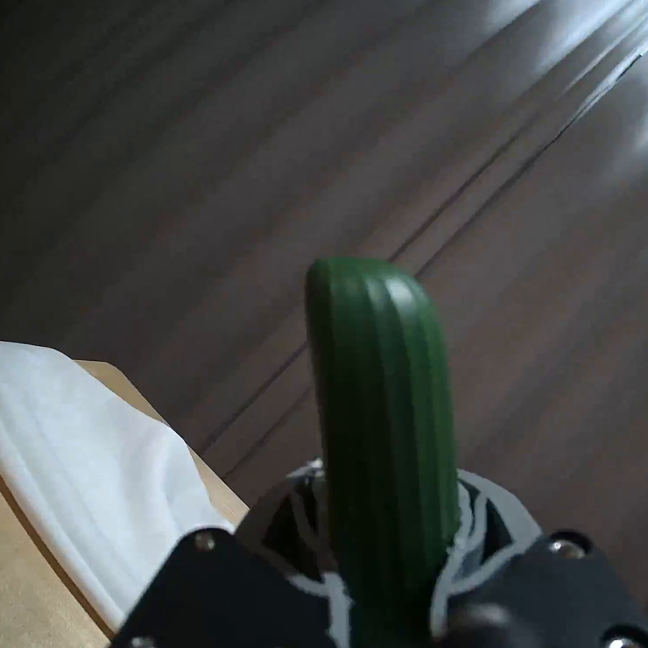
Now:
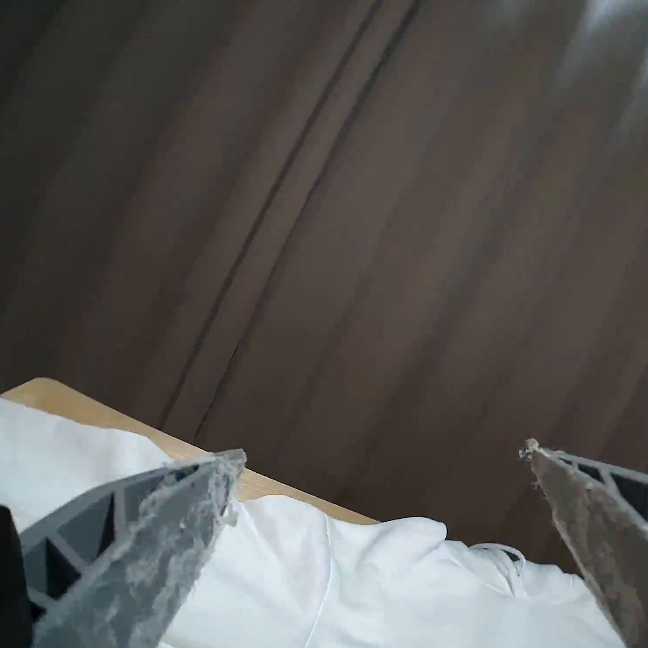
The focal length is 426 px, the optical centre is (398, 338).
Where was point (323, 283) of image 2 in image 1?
hidden
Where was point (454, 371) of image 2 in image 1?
hidden
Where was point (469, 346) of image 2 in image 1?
[506, 486]
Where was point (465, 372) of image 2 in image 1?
hidden
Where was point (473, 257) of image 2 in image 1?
[530, 397]
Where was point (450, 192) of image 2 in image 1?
[522, 332]
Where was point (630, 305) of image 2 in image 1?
out of view
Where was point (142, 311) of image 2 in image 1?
[211, 356]
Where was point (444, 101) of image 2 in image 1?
[534, 251]
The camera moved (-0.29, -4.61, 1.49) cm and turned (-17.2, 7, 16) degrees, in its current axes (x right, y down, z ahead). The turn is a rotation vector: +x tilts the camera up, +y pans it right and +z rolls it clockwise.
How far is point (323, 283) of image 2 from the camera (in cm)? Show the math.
In image 1: hidden, so can't triangulate
Depth by eye ~ 101.4 cm
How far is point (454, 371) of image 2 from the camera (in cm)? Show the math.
In image 1: hidden, so can't triangulate
Depth by eye ~ 111.4 cm
